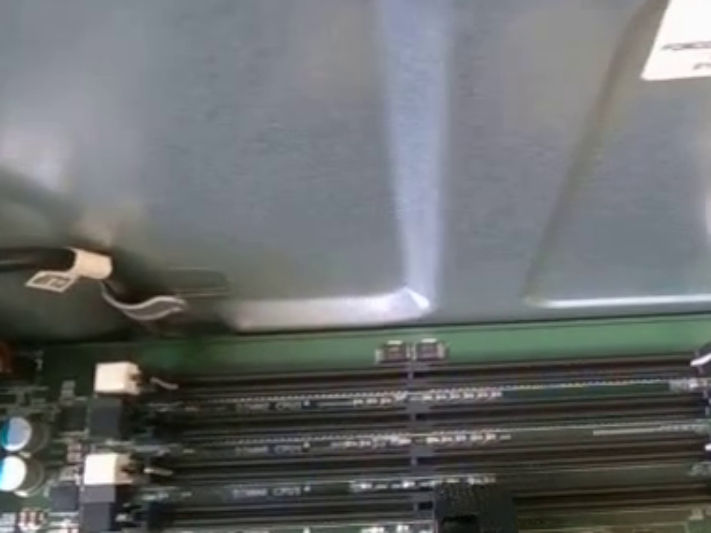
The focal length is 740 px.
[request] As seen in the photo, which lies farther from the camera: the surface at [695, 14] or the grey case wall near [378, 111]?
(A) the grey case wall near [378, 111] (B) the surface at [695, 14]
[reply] (A) the grey case wall near [378, 111]
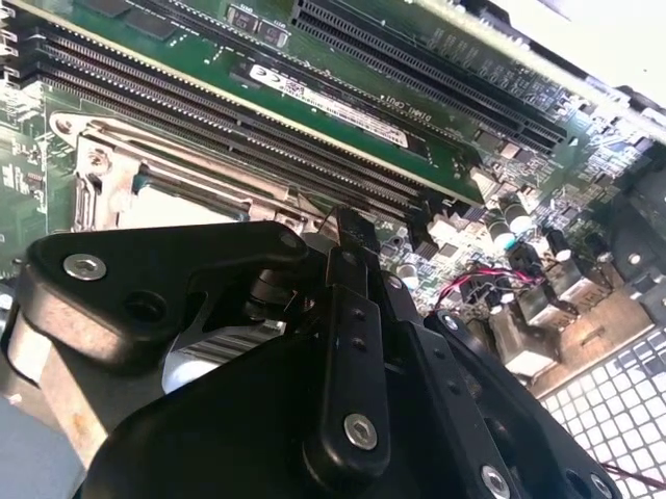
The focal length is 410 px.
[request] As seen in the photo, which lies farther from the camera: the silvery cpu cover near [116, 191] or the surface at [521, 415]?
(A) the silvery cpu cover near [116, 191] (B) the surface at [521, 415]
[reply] (A) the silvery cpu cover near [116, 191]
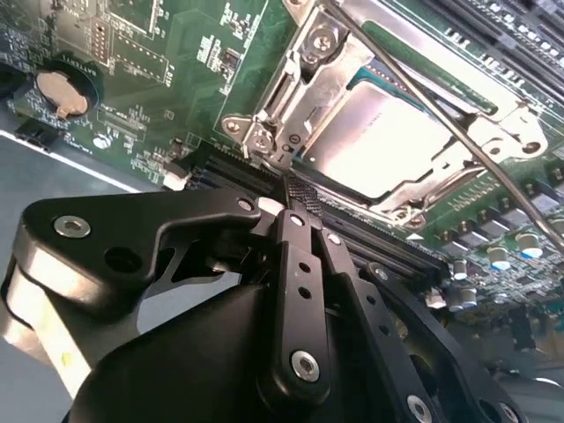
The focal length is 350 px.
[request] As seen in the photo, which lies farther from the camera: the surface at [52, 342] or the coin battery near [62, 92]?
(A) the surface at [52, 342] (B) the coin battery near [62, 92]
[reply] (B) the coin battery near [62, 92]
